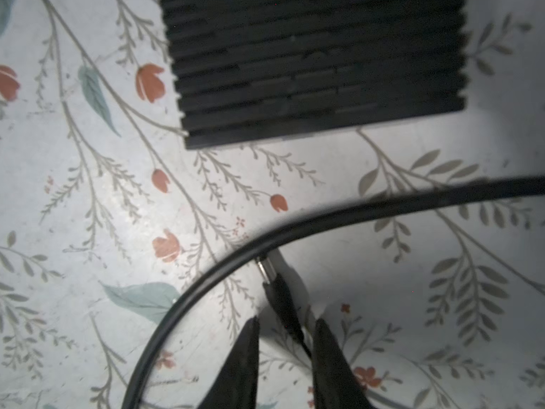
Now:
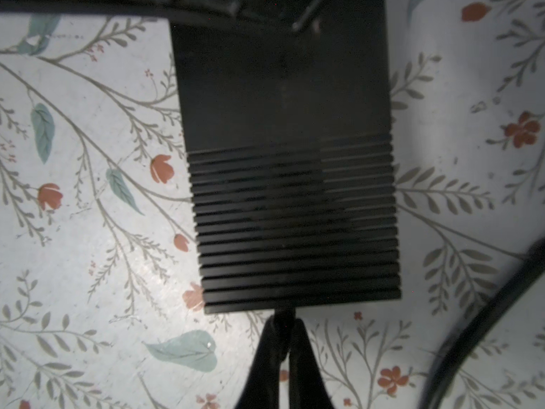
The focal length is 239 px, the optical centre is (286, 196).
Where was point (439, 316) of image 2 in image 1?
[432, 328]
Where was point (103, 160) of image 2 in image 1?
[76, 52]
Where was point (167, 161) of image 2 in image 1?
[159, 75]
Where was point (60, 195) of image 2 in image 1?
[17, 85]
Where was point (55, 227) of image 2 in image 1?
[7, 124]
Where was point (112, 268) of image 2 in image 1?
[73, 191]
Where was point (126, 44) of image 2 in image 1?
out of view
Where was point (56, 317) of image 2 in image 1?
[0, 231]
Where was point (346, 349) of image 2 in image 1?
hidden
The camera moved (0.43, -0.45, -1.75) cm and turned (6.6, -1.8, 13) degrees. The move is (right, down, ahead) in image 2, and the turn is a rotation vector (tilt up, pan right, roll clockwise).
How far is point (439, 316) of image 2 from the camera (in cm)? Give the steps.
In image 1: (432, 328)
Lens distortion: small, but non-square pixels can throw off triangulation
Estimated depth ~ 10.5 cm
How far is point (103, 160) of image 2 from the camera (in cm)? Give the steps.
In image 1: (76, 52)
Lens distortion: small, but non-square pixels can throw off triangulation
Estimated depth ~ 10.4 cm
